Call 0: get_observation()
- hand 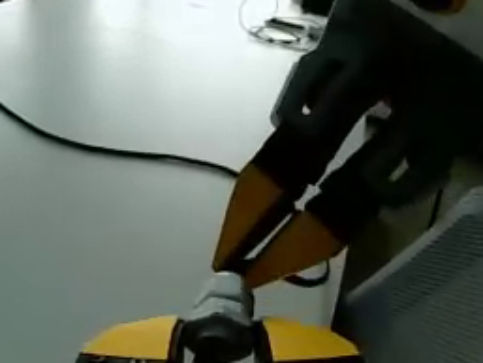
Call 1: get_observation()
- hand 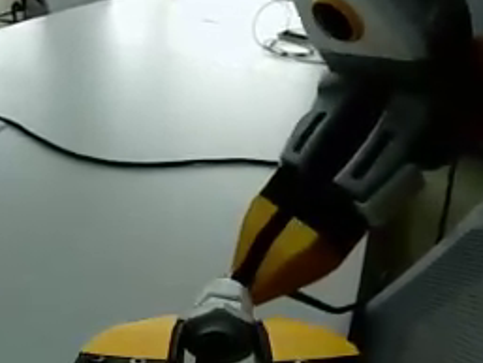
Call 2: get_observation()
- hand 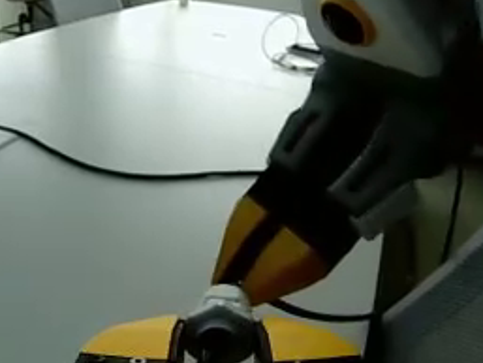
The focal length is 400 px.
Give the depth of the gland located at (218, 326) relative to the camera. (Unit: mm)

113 mm

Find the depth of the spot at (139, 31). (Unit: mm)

1284 mm

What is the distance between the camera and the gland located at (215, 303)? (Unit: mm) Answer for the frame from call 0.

123 mm

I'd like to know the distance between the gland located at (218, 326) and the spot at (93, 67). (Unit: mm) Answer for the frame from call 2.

936 mm

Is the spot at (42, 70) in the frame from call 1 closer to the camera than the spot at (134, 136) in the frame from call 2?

no

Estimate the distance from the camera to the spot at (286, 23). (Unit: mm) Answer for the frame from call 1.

1345 mm

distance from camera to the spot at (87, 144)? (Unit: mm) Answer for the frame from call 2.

589 mm

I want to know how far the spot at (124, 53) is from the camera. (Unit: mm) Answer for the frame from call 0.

775 mm

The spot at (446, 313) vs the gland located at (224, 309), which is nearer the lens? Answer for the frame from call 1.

the gland located at (224, 309)

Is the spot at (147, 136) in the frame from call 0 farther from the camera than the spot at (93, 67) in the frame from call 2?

no

